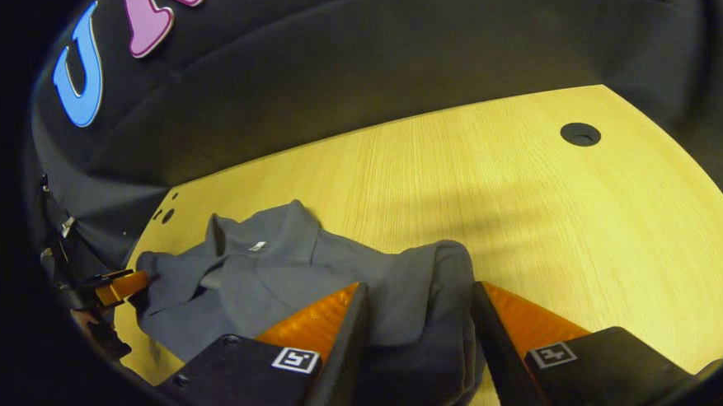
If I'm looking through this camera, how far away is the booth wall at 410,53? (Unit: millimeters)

~271 mm.

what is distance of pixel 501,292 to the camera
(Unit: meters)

~0.113 m.

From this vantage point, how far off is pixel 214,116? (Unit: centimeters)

~37.4 cm.

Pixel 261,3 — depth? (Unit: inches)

~8.0 in.

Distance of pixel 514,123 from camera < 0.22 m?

Nope.

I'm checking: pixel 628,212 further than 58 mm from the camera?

Yep.

